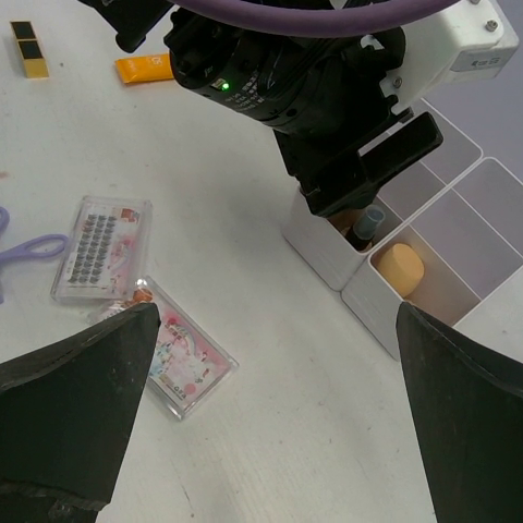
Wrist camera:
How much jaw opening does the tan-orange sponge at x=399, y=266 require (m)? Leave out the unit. 0.040
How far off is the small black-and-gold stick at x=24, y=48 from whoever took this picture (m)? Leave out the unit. 0.478
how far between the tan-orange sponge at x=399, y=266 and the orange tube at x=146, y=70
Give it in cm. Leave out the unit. 39.6
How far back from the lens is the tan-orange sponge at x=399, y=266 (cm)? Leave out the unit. 36.9
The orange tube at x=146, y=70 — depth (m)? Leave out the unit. 0.522
